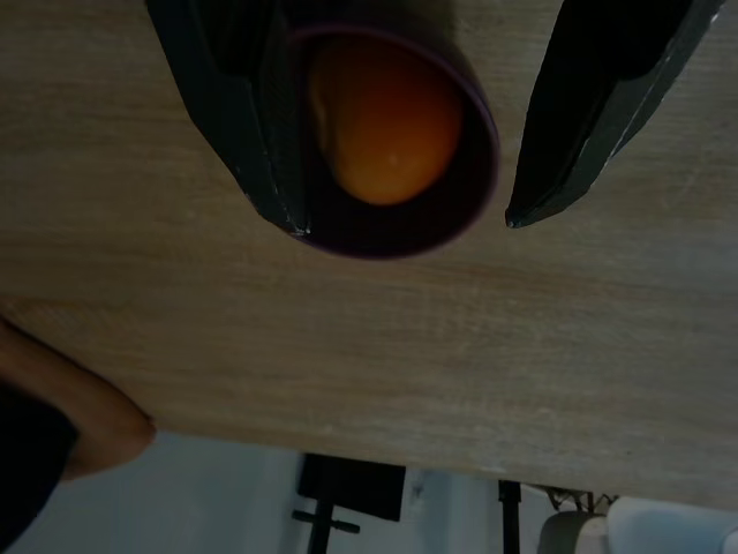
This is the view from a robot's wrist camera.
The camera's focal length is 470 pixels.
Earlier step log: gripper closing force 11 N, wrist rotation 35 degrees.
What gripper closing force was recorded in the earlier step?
11 N
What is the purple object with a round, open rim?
It is a cup or bowl-like container.
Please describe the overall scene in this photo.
A dark two-fingered gripper is positioned above a wooden surface, around a purple container that holds a rounded orange object. Part of a person's arm rests at the edge of the surface, and a pale floor with some dark items is visible beyond it. The lighting is rather dim.
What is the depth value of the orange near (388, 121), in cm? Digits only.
16.1
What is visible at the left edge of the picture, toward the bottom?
Part of a person's arm
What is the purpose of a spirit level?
A spirit level is used to check whether a surface is perfectly horizontal or vertical.
